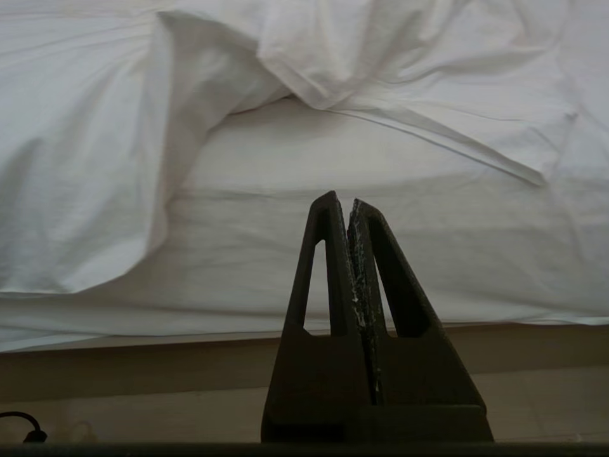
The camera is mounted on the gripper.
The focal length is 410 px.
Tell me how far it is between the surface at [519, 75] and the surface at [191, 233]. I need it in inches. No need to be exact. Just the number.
15

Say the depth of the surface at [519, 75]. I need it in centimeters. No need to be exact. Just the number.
43

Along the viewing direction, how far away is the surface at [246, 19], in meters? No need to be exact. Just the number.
0.33

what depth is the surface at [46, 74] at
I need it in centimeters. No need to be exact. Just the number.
37

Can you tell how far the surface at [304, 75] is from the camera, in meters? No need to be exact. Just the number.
0.35

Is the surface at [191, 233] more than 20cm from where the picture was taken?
Yes

